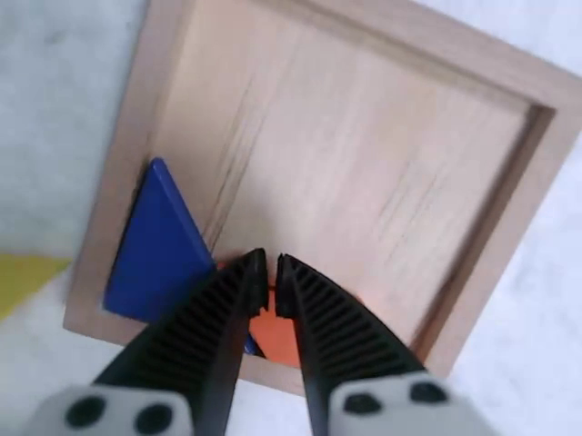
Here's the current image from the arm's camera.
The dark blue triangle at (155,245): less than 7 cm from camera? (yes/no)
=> no
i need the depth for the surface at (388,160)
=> Close to 12.8 cm.
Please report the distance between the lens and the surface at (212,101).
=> Looks like 12.1 cm.
